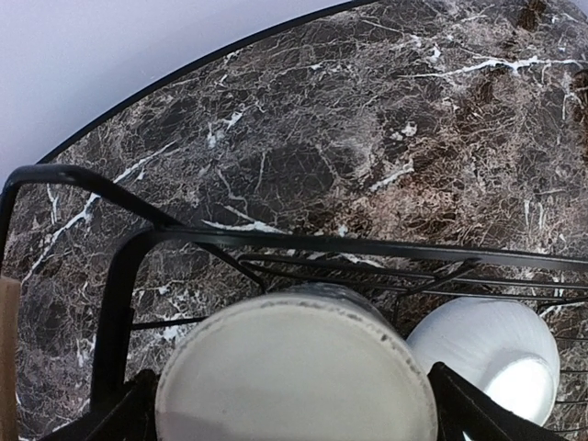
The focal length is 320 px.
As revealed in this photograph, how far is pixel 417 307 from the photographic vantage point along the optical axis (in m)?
0.218

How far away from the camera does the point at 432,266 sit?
0.224 meters

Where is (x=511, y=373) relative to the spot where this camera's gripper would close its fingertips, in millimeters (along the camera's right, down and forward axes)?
(111, 22, 25)

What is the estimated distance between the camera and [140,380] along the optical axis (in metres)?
0.082

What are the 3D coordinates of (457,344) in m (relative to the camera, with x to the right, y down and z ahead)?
(0.093, 0.066, 0.144)

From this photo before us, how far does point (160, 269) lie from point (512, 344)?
261 millimetres

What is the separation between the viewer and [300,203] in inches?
9.87

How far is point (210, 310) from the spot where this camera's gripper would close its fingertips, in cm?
16.0

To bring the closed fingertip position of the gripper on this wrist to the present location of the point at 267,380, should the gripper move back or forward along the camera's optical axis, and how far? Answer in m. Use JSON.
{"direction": "back", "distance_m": 0.024}

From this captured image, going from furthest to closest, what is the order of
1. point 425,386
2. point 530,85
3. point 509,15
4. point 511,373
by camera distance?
point 509,15 → point 530,85 → point 511,373 → point 425,386

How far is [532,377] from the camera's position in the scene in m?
0.114

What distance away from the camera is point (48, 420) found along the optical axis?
23.0cm

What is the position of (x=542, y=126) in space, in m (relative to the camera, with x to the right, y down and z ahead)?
(0.260, -0.097, 0.236)

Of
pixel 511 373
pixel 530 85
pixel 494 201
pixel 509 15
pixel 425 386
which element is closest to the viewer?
pixel 425 386

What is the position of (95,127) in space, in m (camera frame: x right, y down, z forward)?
(-0.223, -0.110, 0.311)

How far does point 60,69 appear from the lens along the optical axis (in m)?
0.246

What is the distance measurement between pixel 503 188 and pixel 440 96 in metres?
0.103

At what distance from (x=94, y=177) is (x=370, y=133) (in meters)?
0.235

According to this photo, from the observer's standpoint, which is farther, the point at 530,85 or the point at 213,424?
the point at 530,85

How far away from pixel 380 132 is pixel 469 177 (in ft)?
0.286

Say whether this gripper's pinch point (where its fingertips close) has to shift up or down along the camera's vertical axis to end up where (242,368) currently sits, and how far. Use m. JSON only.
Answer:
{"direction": "up", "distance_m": 0.019}

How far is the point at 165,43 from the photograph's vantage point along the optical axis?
28.8 centimetres

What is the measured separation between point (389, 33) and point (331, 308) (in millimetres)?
323

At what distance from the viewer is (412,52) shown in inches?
10.79

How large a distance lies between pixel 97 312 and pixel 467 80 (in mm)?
425

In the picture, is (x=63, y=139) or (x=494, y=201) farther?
(x=63, y=139)

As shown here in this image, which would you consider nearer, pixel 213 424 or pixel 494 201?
pixel 213 424
